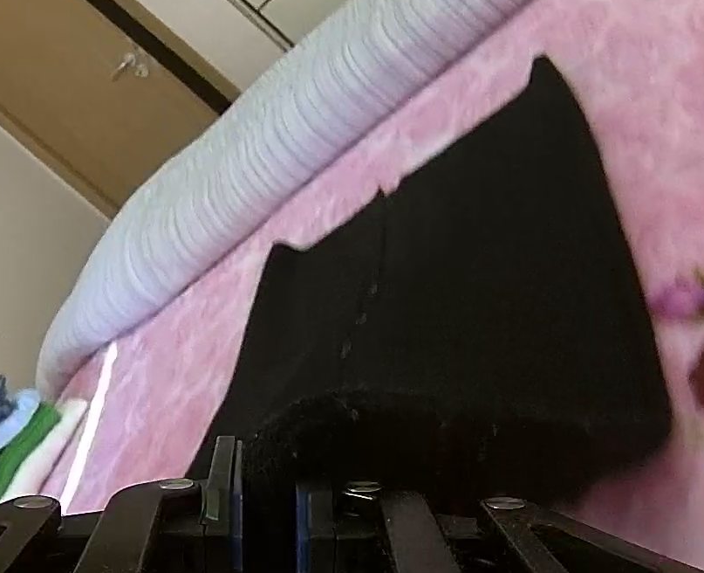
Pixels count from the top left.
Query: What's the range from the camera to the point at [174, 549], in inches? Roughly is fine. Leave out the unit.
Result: 3
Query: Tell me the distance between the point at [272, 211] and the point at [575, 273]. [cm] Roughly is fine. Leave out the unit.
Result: 73
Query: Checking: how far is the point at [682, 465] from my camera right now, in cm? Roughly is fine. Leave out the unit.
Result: 23
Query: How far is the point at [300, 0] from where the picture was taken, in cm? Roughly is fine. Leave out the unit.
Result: 225
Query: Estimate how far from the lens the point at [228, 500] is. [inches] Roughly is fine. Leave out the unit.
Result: 4
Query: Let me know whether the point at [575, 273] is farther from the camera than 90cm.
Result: no
